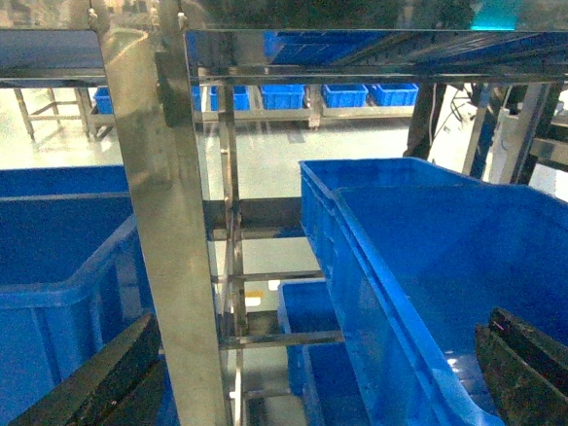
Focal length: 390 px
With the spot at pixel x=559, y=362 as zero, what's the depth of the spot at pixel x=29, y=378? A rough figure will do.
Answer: 285 millimeters
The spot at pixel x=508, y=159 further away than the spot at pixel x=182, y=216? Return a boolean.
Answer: true
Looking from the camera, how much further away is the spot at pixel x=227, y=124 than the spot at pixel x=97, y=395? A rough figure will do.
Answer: 869 millimeters
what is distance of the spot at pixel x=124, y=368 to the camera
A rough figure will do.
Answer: 83 millimeters
